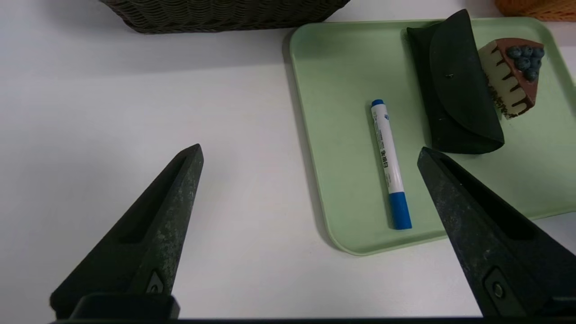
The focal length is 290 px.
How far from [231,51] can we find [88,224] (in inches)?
9.05

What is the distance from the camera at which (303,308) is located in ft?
0.886

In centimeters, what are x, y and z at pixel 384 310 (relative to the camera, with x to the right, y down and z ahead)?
(9.5, 14.3, 28.1)

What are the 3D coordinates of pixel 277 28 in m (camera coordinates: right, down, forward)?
(-0.012, -0.165, 0.350)

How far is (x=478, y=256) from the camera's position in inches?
3.30

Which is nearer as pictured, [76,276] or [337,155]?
[76,276]

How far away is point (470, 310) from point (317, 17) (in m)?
0.359

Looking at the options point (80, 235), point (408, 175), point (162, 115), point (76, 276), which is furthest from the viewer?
point (408, 175)

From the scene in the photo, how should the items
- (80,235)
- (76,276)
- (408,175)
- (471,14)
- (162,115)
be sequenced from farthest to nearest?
(471,14)
(408,175)
(162,115)
(80,235)
(76,276)

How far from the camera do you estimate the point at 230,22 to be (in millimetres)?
322

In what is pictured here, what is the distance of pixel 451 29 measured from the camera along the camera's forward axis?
34.2cm

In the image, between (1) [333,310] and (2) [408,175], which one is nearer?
(1) [333,310]

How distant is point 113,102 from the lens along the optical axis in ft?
0.971

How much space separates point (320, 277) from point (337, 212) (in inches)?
2.58

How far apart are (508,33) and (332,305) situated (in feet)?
1.444

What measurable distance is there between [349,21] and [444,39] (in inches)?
4.46

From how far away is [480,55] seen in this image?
0.358 meters

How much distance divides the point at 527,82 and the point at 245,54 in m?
0.327

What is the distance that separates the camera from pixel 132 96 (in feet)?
0.987

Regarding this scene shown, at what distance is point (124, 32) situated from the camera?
320 millimetres

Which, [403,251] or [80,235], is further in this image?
[403,251]

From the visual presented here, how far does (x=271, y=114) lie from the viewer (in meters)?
0.320

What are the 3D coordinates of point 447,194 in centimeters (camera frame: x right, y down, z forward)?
(5.5, 1.0, 10.0)
